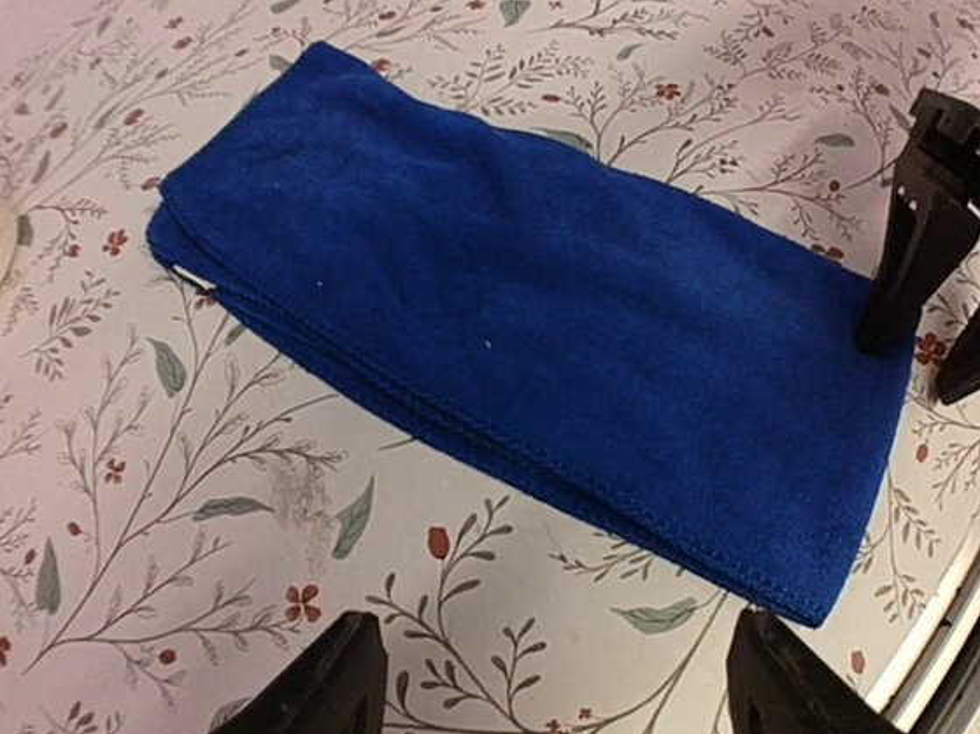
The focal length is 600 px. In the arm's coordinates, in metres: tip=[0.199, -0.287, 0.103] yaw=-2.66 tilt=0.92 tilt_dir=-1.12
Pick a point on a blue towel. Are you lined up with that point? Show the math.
Blue towel: at (574, 324)
Where the gripper would land if it went straight down: (544, 634)
Gap right in the picture ≈ 0.009 m
Gap up in the picture ≈ 0.109 m
Picture right, in the arm's axes = (cos(yaw), sin(yaw)) = (cos(-2.66), sin(-2.66)) = (-0.886, -0.463)
Picture up, in the arm's axes = (-sin(yaw), cos(yaw)) = (0.463, -0.886)
Move = gap right × picture right + gap up × picture up = 0.009 × (-0.886, -0.463) + 0.109 × (0.463, -0.886) = (0.042, -0.101) m
Target = tip + move = (0.199, -0.287) + (0.042, -0.101) = (0.241, -0.388) m
Distance to move = √(0.042² + (-0.101)²) = 0.109 m
Lined up (within 0.02 m)? 0.109 ≥ 0.02, so no
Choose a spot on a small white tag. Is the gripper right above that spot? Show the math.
Small white tag: at (193, 279)
Where the gripper would land if it went straight down: (544, 634)
Gap right in the picture ≈ -0.158 m
Gap up in the picture ≈ 0.133 m
Picture right, in the arm's axes = (cos(yaw), sin(yaw)) = (cos(-2.66), sin(-2.66)) = (-0.886, -0.463)
Picture up, in the arm's axes = (-sin(yaw), cos(yaw)) = (0.463, -0.886)
Move = gap right × picture right + gap up × picture up = -0.158 × (-0.886, -0.463) + 0.133 × (0.463, -0.886) = (0.202, -0.045) m
Target = tip + move = (0.199, -0.287) + (0.202, -0.045) = (0.401, -0.332) m
Distance to move = √(0.202² + (-0.045)²) = 0.207 m
Lined up (within 0.02 m)? 0.207 ≥ 0.02, so no
